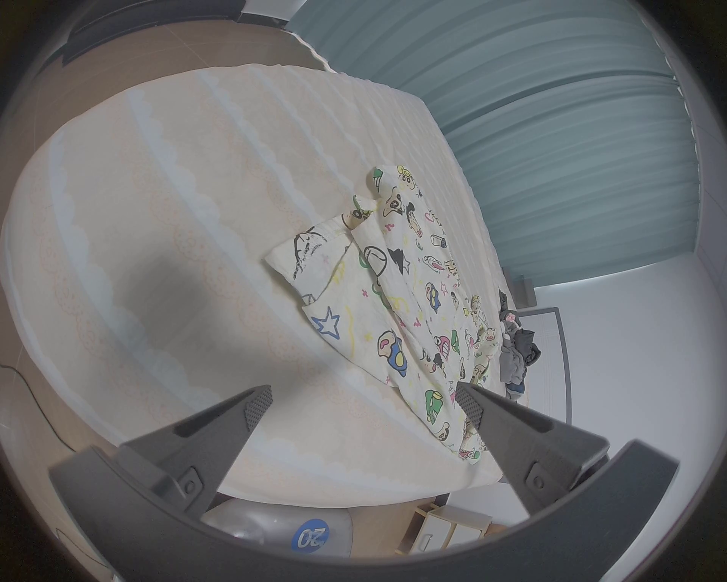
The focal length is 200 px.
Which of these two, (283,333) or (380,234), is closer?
(283,333)

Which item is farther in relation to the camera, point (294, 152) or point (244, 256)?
point (294, 152)

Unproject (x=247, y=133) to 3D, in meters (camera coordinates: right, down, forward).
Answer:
(-0.103, -0.141, 0.128)

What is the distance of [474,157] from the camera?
3.685ft

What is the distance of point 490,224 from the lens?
144.7 centimetres

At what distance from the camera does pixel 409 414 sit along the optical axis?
8.19 inches

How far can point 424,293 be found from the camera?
0.283 metres

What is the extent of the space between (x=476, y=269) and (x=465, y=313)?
12.06 inches

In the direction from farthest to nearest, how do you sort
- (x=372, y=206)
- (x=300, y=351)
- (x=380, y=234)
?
1. (x=372, y=206)
2. (x=380, y=234)
3. (x=300, y=351)

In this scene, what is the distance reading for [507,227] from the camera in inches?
54.65

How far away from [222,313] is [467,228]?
0.764m

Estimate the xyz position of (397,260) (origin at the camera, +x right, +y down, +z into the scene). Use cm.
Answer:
(3.6, -3.3, 20.4)

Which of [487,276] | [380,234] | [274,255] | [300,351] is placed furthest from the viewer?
[487,276]

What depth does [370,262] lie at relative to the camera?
166mm

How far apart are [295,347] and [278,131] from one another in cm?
20.5

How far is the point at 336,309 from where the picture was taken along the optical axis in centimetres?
14.5

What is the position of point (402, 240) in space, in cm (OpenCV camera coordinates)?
(4.5, -5.7, 21.6)

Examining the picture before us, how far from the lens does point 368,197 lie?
238 millimetres

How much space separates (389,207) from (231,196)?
0.164m

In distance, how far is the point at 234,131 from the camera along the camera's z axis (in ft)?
0.392

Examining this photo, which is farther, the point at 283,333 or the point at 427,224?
the point at 427,224

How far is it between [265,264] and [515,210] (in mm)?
1820

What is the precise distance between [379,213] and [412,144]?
1.231ft
